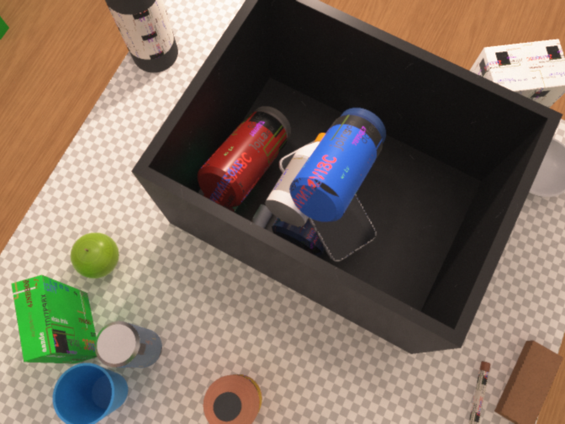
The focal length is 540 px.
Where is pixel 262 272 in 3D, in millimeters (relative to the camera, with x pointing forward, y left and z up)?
(780, 28, -87)

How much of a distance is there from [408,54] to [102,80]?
120.6 cm

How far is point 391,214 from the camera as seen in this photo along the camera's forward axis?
81.6 cm

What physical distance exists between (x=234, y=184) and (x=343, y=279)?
0.193 m

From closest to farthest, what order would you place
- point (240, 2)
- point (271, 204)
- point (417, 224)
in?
1. point (271, 204)
2. point (417, 224)
3. point (240, 2)

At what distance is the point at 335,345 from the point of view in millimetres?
764

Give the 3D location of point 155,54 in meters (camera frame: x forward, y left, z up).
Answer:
(0.837, 0.197, 0.244)

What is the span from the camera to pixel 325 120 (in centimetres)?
85.9

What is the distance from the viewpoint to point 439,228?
0.810 metres

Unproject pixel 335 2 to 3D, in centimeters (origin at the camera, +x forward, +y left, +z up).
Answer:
(169.8, -16.6, 66.0)

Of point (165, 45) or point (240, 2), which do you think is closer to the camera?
point (165, 45)

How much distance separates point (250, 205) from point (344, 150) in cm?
24.9

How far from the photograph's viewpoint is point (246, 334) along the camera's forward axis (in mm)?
768

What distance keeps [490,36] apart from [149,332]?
1.441m

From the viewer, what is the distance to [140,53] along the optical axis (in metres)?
0.832

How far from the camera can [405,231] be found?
808mm

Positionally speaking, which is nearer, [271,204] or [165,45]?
[271,204]

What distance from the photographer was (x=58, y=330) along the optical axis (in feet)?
2.082

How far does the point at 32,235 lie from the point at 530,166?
2.259 feet

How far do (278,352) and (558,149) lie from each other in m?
0.526

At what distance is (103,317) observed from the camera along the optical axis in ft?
2.539

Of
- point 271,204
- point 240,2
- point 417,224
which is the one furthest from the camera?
point 240,2
